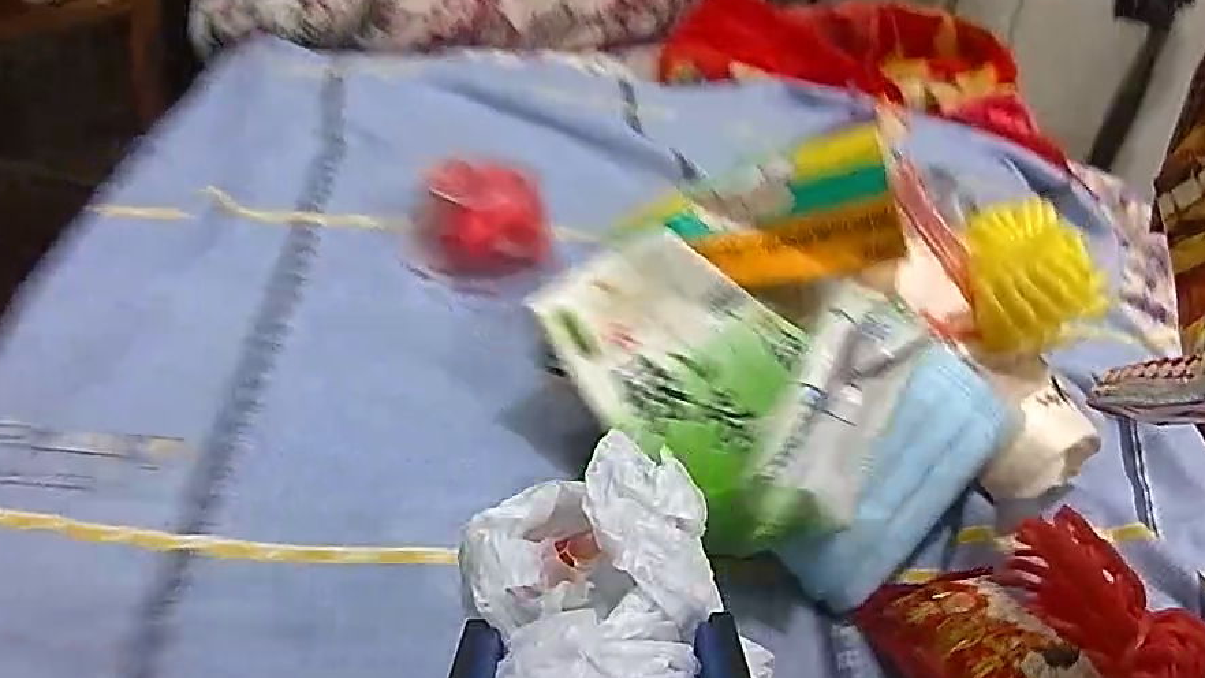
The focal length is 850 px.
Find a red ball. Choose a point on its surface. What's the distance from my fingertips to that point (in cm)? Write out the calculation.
Where the fingertips would meet: pixel (603, 653), depth ≈ 13.1 cm
Red ball: pixel (484, 213), depth ≈ 28.0 cm
Ahead = object depth − fingertip depth = 28.0 − 13.1 = 14.9 cm
Right of the fingertips ≈ -4.1 cm
Down from the fingertips ≈ -11.0 cm
Straight-line distance = √(ahead² + right² + down²) = √(14.9² + (-4.1)² + (-11.0)²) = 19.0 cm
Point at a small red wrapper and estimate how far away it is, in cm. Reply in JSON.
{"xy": [982, 665], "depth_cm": 17.3}
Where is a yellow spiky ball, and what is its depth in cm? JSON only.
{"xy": [1023, 275], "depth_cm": 22.6}
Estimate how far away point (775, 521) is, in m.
0.186
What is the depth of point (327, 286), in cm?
27.8
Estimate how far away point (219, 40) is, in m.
1.014
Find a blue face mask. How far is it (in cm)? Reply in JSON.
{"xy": [914, 459], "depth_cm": 21.0}
